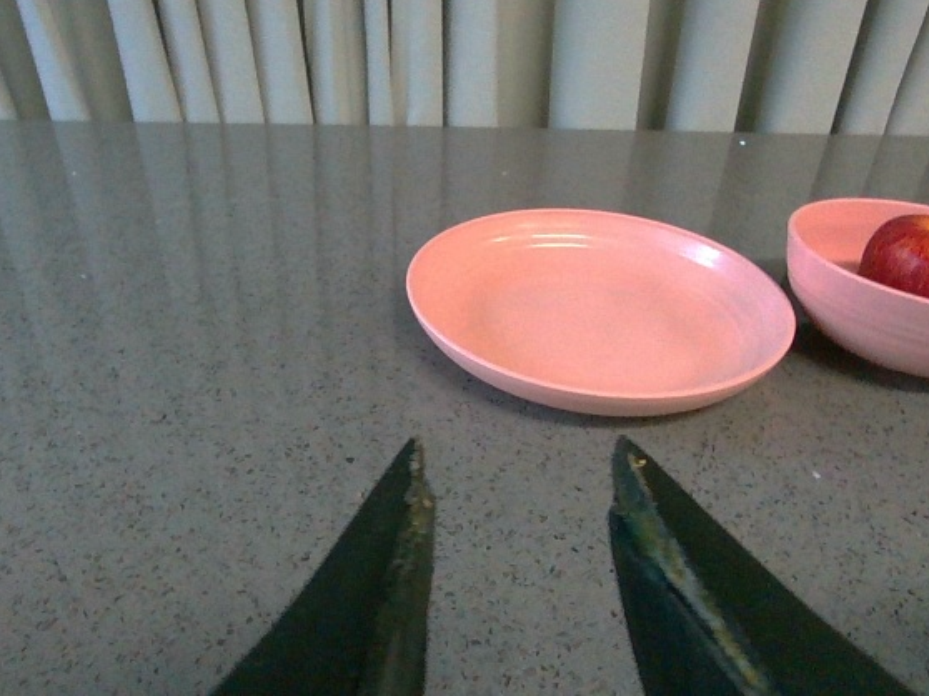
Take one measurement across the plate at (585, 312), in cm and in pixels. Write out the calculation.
Actual size ≈ 18.8 cm
Edge pixels: (407, 288), (792, 336)
Size in the image = √((792 − 407)² + (336 − 288)²) = 388 px
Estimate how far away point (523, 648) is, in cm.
20.6
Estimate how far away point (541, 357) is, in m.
0.336
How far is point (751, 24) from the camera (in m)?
0.681
